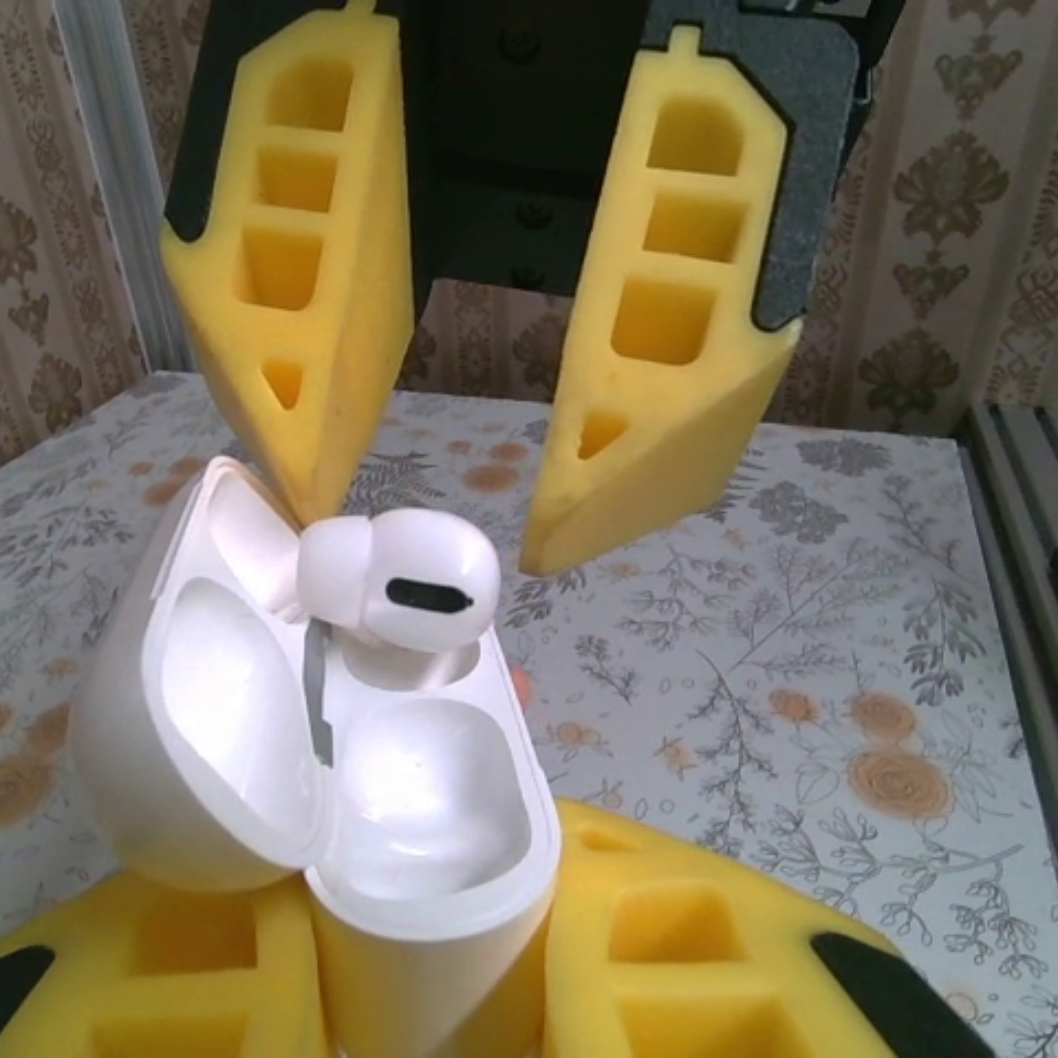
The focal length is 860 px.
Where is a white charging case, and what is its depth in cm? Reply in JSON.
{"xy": [424, 838], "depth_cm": 7.3}
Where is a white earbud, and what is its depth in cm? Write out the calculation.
Location: (404, 578)
Edge pixels: (298, 580), (499, 580)
Size in the image = 499 - 298 = 201 px
True size ≈ 2.1 cm
Depth = focal length × true size / size in the image = 860 × 2.1 / 201 = 9.0 cm
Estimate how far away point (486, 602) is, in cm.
8.7
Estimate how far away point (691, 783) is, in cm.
37.2
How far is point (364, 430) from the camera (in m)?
0.13
